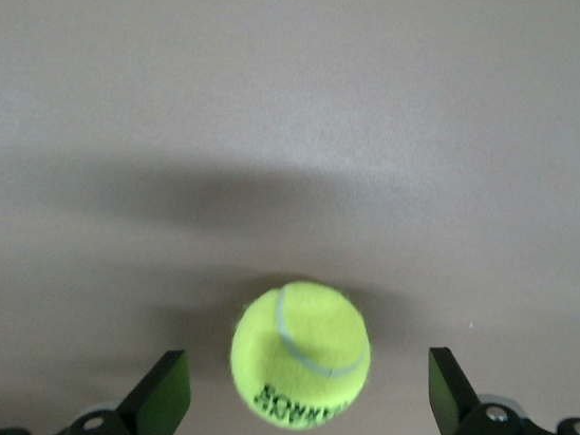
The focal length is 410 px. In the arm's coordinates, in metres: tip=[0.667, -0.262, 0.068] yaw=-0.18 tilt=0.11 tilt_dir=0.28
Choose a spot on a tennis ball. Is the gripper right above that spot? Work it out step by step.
Tennis ball: pixel (299, 350)
Going straight down, the gripper lands at: (308, 343)
Gap right in the picture ≈ -0.004 m
Gap up in the picture ≈ -0.003 m
Picture right, in the arm's axes = (cos(yaw), sin(yaw)) = (cos(-0.18), sin(-0.18)) = (0.984, -0.179)
Picture up, in the arm's axes = (-sin(yaw), cos(yaw)) = (0.179, 0.984)
Move = gap right * picture right + gap up * picture up = -0.004 * (0.984, -0.179) + (-0.003) * (0.179, 0.984) = (-0.004, -0.002) m
Target = tip + move = (0.667, -0.262) + (-0.004, -0.002) = (0.663, -0.264) m
Length of the move = sqrt((-0.004)^2 + (-0.002)^2) = 0.004 m
Lined up (within 0.02 m)? 0.004 < 0.02, so yes
